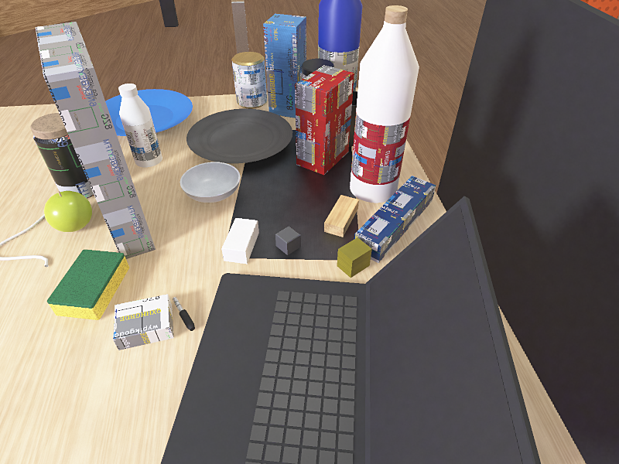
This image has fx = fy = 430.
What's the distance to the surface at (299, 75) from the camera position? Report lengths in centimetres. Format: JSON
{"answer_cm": 94.9}
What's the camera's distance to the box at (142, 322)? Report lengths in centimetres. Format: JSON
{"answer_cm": 56.2}
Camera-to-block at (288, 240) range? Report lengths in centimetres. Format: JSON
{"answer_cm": 66.9}
